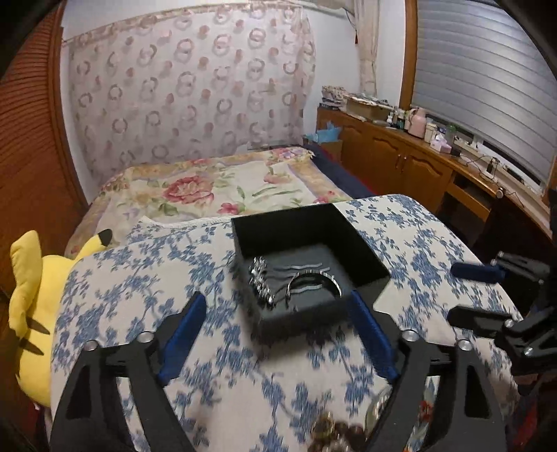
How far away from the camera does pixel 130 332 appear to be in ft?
0.569

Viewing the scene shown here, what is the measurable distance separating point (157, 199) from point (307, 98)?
1.792 meters

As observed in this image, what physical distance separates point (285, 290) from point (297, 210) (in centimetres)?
9.5

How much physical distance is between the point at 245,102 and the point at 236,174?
1068mm

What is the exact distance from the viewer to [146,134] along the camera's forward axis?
4.819ft

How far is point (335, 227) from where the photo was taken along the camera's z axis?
10.31 inches

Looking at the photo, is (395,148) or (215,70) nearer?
(395,148)

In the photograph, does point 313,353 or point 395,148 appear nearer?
point 313,353

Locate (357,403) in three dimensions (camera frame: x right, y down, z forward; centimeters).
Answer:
(7.0, 14.8, 13.7)

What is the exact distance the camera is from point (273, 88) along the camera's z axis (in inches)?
64.73

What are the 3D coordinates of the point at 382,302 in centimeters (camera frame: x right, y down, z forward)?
(12.1, 7.7, 22.0)

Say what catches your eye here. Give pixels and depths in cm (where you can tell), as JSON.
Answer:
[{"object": "yellow plush toy", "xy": [31, 299]}, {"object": "flowered bedspread", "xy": [216, 188], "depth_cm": 96.9}, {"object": "silver bangle", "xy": [313, 283]}, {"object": "wooden cabinet", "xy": [418, 167], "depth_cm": 113.9}, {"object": "black open box", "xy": [369, 268], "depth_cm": 20.9}]

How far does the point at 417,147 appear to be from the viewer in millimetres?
1103

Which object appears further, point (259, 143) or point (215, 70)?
point (259, 143)

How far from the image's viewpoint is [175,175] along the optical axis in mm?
1075

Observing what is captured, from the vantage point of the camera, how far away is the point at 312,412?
13.4 cm

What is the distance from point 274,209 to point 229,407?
756mm

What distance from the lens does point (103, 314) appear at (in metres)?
0.181
